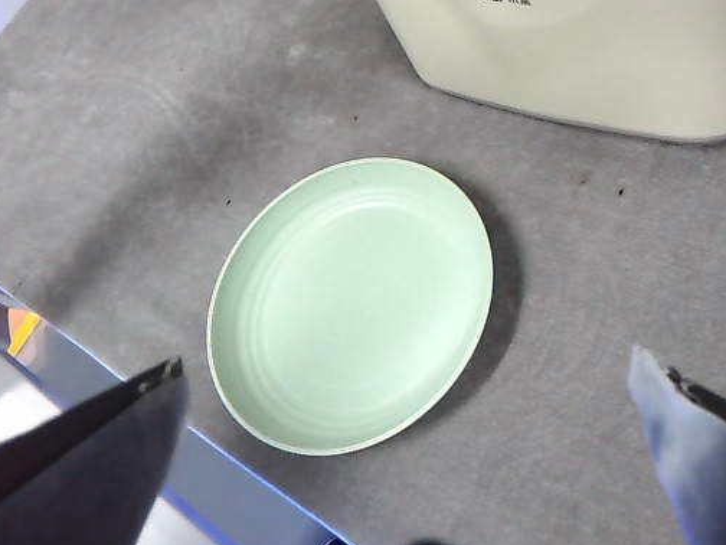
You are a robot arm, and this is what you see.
Which way, right or left, is the correct direction to pan the camera to centre the toaster?
=> Right.
Pushing the toaster from its left side in the image, would it travel toward the middle or the edge of the photo?
=> The edge.
